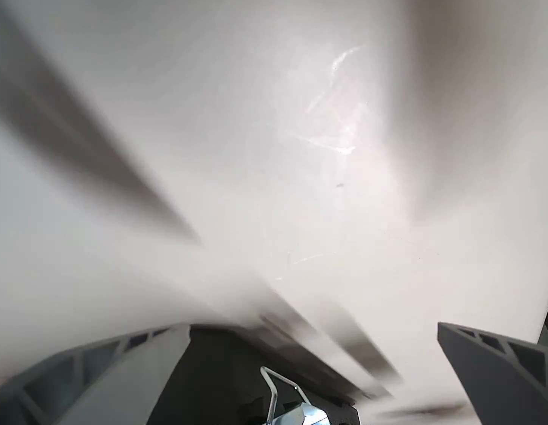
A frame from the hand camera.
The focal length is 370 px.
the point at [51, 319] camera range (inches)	7.4
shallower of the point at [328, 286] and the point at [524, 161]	point at [524, 161]
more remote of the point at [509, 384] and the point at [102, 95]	point at [102, 95]
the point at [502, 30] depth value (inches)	3.5
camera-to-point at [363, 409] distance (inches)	14.7
